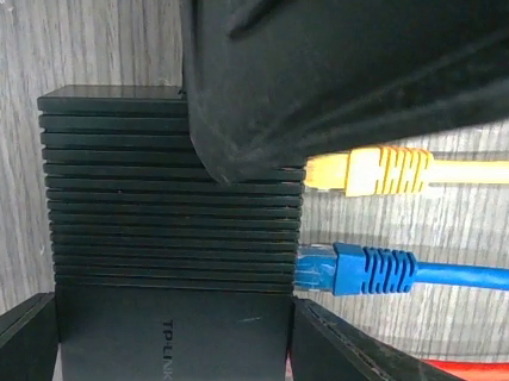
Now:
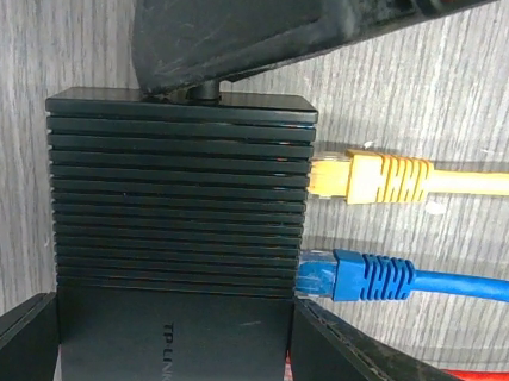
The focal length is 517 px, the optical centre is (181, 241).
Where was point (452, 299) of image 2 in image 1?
[455, 290]
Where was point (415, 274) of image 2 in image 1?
[417, 266]
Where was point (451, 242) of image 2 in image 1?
[452, 232]
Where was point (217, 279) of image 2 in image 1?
[208, 277]
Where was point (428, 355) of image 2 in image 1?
[435, 347]
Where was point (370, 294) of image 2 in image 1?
[371, 287]
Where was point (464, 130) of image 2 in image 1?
hidden
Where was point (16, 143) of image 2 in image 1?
[4, 154]
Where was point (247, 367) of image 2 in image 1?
[245, 364]
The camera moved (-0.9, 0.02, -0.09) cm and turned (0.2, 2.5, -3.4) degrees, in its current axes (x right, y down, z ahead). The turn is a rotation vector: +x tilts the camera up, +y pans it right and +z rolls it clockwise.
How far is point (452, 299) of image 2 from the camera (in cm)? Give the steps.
Match in image 1: (455, 290)
Lens distortion: small
With the camera's turn undone = (455, 290) rotated by (-0.2, -2.5, 3.4) degrees = (424, 306)
Disparity in x = 424 - 452 = -28 px
Pixels from centre = 424 - 181 = 243 px
Depth = (focal length × move right - pixels from centre × move ahead) / disparity = (517 × (-0.9) - 243 × (-0.09)) / (-28) = (-465.3 - (-21.87)) / (-28) = -443.43 / (-28) = 15.8 cm
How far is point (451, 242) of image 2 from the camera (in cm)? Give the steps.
Match in image 1: (452, 232)
Lens distortion: small
With the camera's turn undone = (452, 232) rotated by (-0.2, -2.5, 3.4) degrees = (424, 249)
Disparity in x = 424 - 451 = -27 px
Pixels from centre = 424 - 181 = 243 px
Depth = (focal length × move right - pixels from centre × move ahead) / disparity = (517 × (-0.9) - 243 × (-0.09)) / (-27) = (-465.3 - (-21.87)) / (-27) = -443.43 / (-27) = 16.4 cm
